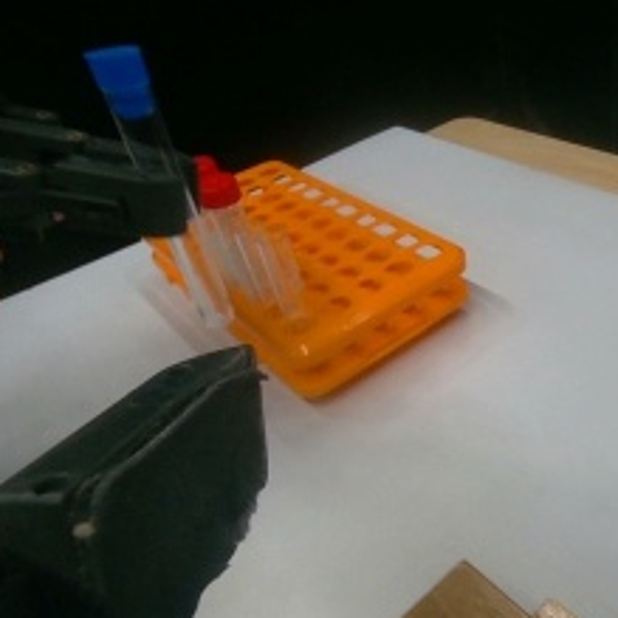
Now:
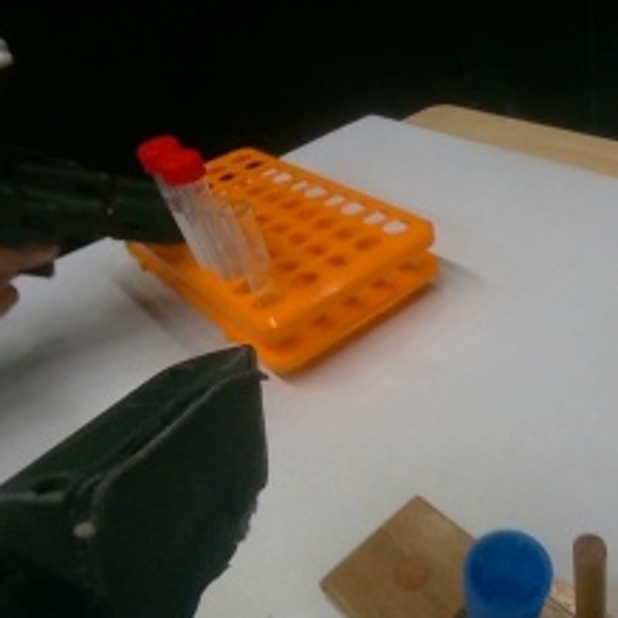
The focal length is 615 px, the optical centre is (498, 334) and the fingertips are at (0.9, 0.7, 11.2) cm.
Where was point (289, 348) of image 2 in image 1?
[318, 375]
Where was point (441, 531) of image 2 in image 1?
[489, 601]
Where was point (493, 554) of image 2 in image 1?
out of view
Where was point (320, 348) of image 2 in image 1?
[348, 374]
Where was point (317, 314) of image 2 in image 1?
[348, 341]
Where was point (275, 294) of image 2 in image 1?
[307, 320]
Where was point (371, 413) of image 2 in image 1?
[399, 443]
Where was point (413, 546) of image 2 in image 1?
[461, 616]
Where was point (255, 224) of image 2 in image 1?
[286, 243]
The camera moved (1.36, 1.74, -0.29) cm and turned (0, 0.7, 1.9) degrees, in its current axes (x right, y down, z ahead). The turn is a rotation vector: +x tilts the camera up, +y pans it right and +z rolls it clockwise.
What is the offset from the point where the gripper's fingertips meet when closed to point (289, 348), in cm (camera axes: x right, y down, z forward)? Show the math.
Same point in image 1: (318, 375)
Lens distortion: small
Corrected for the turn = (318, 375) rotated by (0, -0.7, -1.9) degrees = (311, 381)
Disparity in y = 381 - 348 = 33 px
Pixels from centre = 381 - 334 = 47 px
Depth = (focal length * move down - pixels from centre * move ahead) / disparity = (615 * 1.74 - 47 * (-0.29)) / 33 = (1070.1 - (-13.63)) / 33 = 1083.73 / 33 = 32.8 cm
Right of the camera = (x - centre x) * depth / focal length = (289 - 498) * 32.8 / 615 = -11.1 cm
Down from the camera = (y - centre y) * depth / focal length = (348 - 334) * 32.8 / 615 = 0.7 cm
From the fingertips = (right, down, depth) - fingertips = (-11.1, 0.7, 32.8) - (0.9, 0.7, 11.2) = (-12.0, 0.0, 21.6) cm
Between the fingers? no
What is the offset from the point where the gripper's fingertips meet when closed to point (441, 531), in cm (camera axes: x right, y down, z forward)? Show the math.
Same point in image 1: (489, 601)
Lens distortion: small
Corrected for the turn = (489, 601) rotated by (0, -0.7, -1.9) degrees = (490, 601)
Disparity in y = 601 - 531 = 70 px
Pixels from centre = 601 - 334 = 267 px
Depth = (focal length * move down - pixels from centre * move ahead) / disparity = (615 * 1.74 - 267 * (-0.29)) / 70 = (1070.1 - (-77.43)) / 70 = 1147.53 / 70 = 16.4 cm
Right of the camera = (x - centre x) * depth / focal length = (441 - 498) * 16.4 / 615 = -1.5 cm
Down from the camera = (y - centre y) * depth / focal length = (531 - 334) * 16.4 / 615 = 5.3 cm
From the fingertips = (right, down, depth) - fingertips = (-1.5, 5.3, 16.4) - (0.9, 0.7, 11.2) = (-2.4, 4.6, 5.2) cm
Between the fingers? no
